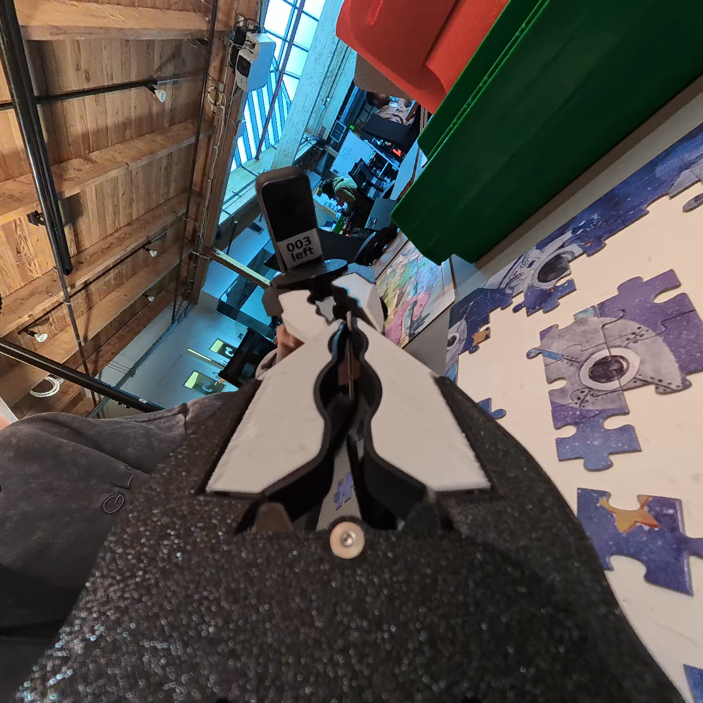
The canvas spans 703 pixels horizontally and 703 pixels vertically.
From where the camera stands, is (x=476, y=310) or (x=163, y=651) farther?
(x=476, y=310)

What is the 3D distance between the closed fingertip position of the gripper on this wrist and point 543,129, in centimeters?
20.7

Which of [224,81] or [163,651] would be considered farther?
[224,81]

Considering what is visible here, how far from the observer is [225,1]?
3.65 m

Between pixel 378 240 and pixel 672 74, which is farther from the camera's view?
pixel 378 240

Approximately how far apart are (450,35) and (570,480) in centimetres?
52.7

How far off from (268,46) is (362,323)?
5.42m

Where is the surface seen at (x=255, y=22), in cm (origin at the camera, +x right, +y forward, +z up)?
(-123.0, 378.9, 422.6)

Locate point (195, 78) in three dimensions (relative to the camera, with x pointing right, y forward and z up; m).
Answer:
(-2.152, 4.074, 3.770)

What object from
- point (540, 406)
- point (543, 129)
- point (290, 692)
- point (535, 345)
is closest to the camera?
point (290, 692)

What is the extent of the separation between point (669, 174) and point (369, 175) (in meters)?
4.95

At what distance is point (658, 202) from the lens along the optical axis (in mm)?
162

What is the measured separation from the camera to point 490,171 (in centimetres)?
23.7

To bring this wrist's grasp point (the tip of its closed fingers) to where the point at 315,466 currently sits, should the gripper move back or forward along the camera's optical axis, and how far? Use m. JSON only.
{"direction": "back", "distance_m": 0.084}

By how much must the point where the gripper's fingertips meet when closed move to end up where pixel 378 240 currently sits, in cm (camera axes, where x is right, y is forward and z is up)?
(6.7, 57.8, 25.9)

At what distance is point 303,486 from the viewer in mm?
69

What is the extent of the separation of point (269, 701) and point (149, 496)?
0.04m

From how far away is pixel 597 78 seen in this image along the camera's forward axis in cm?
18.6

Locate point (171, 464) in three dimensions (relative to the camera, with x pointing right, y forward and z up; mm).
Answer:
(-42, 68, -26)

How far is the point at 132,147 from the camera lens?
141.54 inches

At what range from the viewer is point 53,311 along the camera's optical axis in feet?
12.67

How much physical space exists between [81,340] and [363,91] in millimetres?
5784

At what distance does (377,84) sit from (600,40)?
0.99 meters

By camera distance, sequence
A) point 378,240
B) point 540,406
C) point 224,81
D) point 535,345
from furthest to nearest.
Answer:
point 224,81, point 378,240, point 535,345, point 540,406

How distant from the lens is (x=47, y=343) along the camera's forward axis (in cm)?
402.1

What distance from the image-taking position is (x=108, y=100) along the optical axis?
10.214 feet

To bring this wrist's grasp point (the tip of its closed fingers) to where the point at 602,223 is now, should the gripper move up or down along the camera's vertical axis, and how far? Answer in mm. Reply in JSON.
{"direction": "up", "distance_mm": 66}
